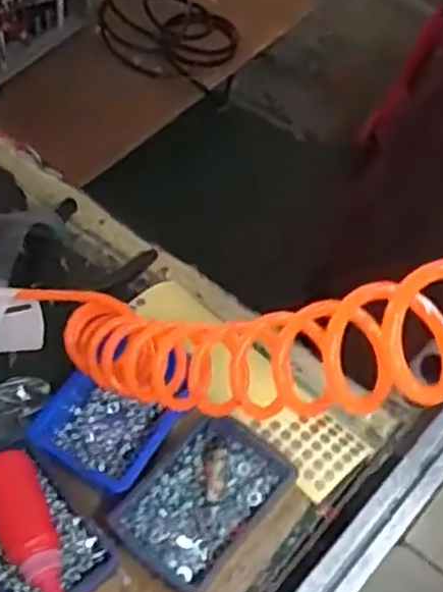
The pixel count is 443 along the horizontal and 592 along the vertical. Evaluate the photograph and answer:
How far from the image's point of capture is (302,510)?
2.114ft

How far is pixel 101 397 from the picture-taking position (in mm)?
670

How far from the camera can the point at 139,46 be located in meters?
2.172

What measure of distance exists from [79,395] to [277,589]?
0.244 meters

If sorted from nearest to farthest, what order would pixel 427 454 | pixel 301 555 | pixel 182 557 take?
pixel 182 557 → pixel 301 555 → pixel 427 454

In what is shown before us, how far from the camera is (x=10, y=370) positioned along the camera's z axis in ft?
2.258

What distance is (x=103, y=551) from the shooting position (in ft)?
1.844

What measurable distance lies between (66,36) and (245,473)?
76.04 inches

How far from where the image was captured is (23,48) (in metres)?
2.164

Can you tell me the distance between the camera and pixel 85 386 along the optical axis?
671 millimetres

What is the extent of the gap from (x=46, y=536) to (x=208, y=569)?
0.132 m

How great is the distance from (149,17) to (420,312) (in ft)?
6.735

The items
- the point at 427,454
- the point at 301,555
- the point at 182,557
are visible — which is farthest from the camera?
the point at 427,454

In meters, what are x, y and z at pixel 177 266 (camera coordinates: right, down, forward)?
(-0.047, -0.030, 0.799)

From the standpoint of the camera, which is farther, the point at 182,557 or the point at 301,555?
the point at 301,555

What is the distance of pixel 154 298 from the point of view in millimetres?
759

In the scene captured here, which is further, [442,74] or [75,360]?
[442,74]

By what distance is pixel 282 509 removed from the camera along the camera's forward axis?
0.639 m

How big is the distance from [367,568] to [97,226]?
44.9cm

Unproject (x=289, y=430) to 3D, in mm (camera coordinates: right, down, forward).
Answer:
(62, 123, 680)

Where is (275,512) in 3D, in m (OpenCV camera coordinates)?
(0.047, 0.187, 0.636)

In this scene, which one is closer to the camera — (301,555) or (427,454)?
(301,555)

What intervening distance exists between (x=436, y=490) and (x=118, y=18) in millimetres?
1852
